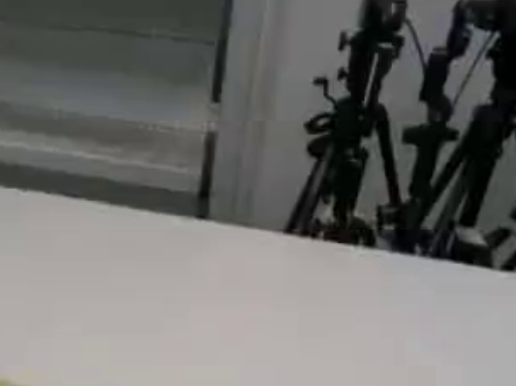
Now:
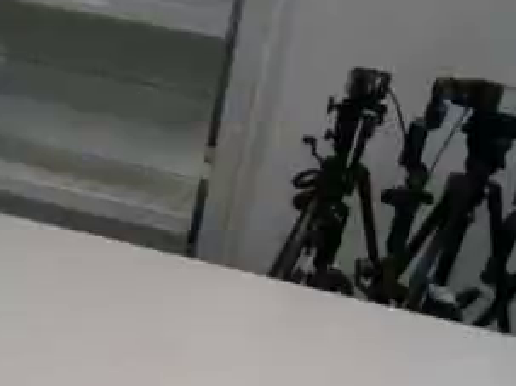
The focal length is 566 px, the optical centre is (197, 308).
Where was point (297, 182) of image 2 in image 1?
[311, 127]
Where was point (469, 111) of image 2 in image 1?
[494, 35]
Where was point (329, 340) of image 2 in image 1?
[354, 300]
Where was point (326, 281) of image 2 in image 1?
[346, 231]
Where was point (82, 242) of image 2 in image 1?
[85, 211]
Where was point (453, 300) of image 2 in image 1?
[482, 241]
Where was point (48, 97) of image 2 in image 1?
[44, 58]
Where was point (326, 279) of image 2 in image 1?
[346, 229]
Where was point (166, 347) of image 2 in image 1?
[177, 321]
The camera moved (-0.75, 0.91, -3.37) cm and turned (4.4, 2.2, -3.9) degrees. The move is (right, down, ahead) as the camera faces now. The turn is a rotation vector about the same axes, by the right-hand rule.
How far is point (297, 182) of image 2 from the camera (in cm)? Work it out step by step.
Same point in image 1: (311, 127)
Lens distortion: small
Corrected for the turn = (311, 127) rotated by (-4.4, -2.2, 3.9) degrees = (297, 182)
Disparity in x = 297 - 297 = 0 px, too small to triangulate
Depth ≈ 130.1 cm
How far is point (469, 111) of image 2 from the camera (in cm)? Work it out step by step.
Same point in image 1: (494, 35)
Lens distortion: small
Corrected for the turn = (494, 35) rotated by (-4.4, -2.2, 3.9) degrees = (474, 110)
Disparity in x = 474 - 469 = 5 px, too small to triangulate
Depth ≈ 112.8 cm
